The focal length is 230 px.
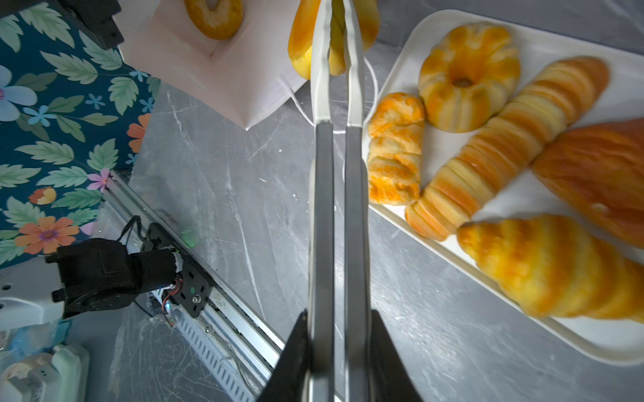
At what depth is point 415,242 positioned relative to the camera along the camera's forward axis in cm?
26.0

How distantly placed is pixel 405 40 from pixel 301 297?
34.2cm

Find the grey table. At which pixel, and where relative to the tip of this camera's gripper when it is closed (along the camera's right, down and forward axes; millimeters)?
(227, 175), offset (-188, -81, 293)

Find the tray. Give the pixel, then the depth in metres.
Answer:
(574, 337), 0.196 metres

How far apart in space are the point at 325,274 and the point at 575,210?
251 millimetres

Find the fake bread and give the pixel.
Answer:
[301,34]

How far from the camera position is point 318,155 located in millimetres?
87

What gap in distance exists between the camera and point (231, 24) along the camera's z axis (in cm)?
33.9

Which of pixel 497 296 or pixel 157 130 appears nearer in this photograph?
pixel 497 296

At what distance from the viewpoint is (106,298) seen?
11.68 inches

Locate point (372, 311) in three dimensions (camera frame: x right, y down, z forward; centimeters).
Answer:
(1.3, 3.9, 8.1)

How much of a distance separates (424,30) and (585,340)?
327mm

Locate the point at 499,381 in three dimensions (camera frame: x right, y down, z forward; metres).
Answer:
(0.159, 0.173, 0.221)

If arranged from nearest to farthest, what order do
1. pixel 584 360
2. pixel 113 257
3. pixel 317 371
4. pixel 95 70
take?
pixel 317 371 → pixel 584 360 → pixel 113 257 → pixel 95 70

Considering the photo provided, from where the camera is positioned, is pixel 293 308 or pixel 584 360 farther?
pixel 293 308

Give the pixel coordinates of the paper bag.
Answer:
[208,76]

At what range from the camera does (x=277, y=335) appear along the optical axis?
325mm

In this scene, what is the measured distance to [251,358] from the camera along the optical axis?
338mm

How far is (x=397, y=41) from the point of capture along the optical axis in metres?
0.28

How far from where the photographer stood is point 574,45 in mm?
208

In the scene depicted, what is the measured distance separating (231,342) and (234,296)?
0.210 feet
